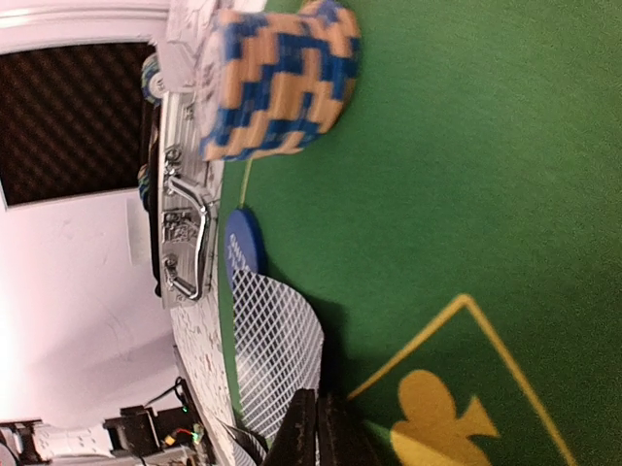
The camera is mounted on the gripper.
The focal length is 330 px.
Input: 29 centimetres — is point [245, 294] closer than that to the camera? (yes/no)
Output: Yes.
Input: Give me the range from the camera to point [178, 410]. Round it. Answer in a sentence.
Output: Along the camera's viewing axis, point [178, 410] is 47 centimetres out.
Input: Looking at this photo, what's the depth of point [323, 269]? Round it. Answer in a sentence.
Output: The range from the camera to point [323, 269] is 9 centimetres.
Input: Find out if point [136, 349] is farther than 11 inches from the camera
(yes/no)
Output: Yes.
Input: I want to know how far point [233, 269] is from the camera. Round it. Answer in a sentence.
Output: Point [233, 269] has a depth from the camera of 16 centimetres.
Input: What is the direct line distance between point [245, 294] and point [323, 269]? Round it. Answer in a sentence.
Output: In the real scene, point [245, 294] and point [323, 269] are separated by 5 centimetres, point to point.
